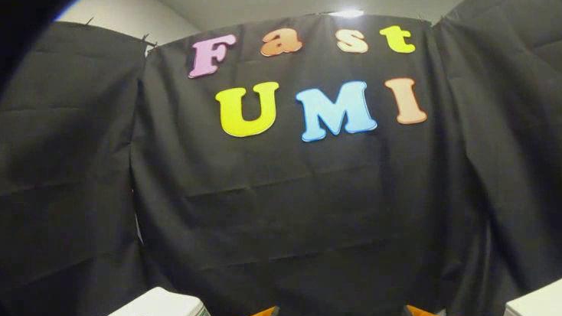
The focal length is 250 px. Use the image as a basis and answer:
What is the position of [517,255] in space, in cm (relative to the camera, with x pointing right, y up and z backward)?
(87.4, -38.3, -55.8)

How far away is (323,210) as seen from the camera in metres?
1.088

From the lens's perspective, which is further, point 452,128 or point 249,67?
point 249,67

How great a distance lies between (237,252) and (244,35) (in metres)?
1.421

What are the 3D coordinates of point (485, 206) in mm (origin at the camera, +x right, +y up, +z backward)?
(862, -205, -795)

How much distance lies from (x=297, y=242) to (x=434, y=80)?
1.192 m

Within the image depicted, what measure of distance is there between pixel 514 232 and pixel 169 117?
173.0cm

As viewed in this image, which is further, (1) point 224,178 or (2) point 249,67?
(2) point 249,67

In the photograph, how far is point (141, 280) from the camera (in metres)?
0.916

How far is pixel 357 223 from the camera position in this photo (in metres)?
1.047

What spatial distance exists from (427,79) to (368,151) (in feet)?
1.946

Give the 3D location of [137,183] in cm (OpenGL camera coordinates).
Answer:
(-75.7, -9.8, -114.8)

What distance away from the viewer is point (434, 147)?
3.442 ft

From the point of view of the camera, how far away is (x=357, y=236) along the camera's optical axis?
3.391 ft

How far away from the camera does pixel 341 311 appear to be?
0.965m

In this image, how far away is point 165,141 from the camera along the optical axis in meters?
1.225

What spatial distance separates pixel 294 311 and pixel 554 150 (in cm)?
138.9

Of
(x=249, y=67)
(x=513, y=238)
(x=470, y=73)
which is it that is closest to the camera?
(x=513, y=238)

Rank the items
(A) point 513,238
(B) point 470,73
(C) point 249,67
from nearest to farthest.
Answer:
1. (A) point 513,238
2. (B) point 470,73
3. (C) point 249,67

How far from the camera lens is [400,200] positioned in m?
1.040

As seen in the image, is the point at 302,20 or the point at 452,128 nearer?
the point at 452,128

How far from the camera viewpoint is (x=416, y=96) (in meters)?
1.132

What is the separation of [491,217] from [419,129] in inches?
23.32
